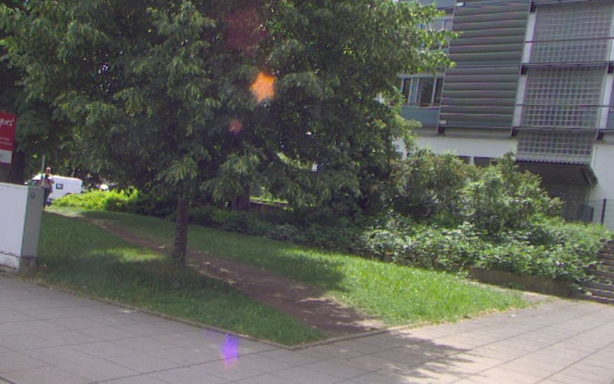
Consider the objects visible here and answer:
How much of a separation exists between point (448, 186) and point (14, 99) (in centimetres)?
1530

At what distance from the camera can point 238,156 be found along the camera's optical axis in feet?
28.9

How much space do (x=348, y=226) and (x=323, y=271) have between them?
9885 millimetres

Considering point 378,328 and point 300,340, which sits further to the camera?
point 378,328

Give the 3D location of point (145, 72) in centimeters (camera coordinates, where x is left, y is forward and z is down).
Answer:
(192, 769, -137)

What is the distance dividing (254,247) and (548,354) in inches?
343

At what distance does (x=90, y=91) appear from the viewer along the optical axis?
8.43 meters

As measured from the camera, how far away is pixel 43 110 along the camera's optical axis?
16909mm

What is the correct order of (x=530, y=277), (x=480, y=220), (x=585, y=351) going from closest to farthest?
1. (x=585, y=351)
2. (x=530, y=277)
3. (x=480, y=220)

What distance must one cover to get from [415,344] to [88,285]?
4.52 metres

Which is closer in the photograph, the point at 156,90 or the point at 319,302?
the point at 156,90

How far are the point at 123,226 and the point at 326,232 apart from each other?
7566 millimetres

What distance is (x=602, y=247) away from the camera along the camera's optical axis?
19.5 m

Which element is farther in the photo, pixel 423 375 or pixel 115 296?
pixel 115 296

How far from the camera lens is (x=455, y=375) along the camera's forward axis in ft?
21.8

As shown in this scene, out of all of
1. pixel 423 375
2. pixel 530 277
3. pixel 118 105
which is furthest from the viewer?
pixel 530 277

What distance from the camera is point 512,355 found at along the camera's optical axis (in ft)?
27.1

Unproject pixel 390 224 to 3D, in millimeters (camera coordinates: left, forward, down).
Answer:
(-2633, 21675, 1038)

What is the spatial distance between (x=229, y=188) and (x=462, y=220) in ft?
51.3

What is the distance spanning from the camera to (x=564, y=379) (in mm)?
7310

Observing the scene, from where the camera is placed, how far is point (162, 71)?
7.93 metres

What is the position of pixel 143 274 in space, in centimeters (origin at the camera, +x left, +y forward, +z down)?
(261, 1015, 126)

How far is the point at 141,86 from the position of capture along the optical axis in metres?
8.93
